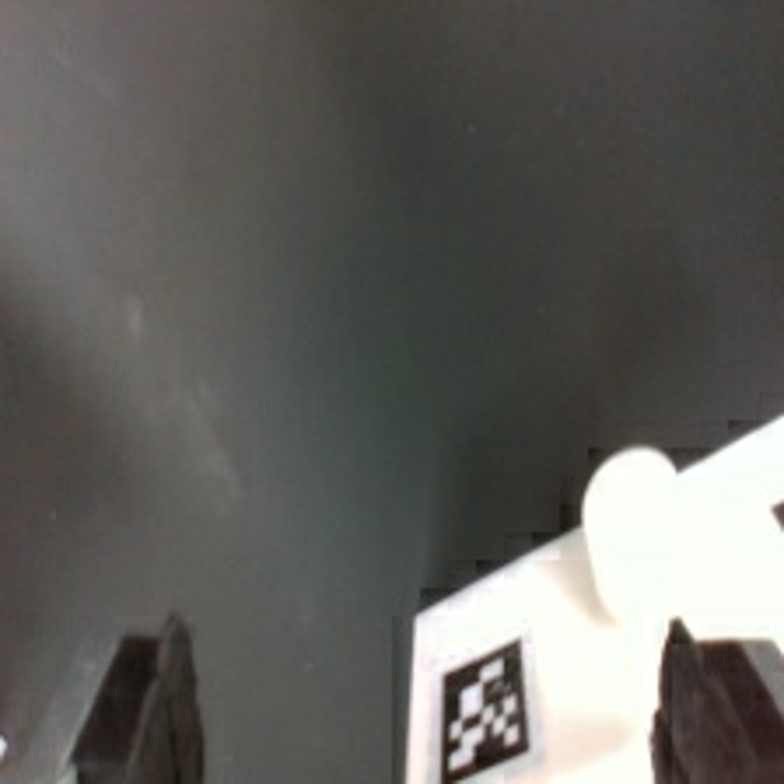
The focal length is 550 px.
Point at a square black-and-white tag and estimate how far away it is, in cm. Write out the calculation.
Position in the image: (484, 722)
Endpoints: (442, 712), (526, 712)
Size in pixels = 526 − 442 = 84 px
Real size ≈ 2.0 cm
Distance from the camera = focal length × real size / size in pixels = 550 × 2.0 / 84 = 13.1 cm
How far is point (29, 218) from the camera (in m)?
0.134
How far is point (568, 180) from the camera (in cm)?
12.3
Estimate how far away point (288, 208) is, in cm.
12.9
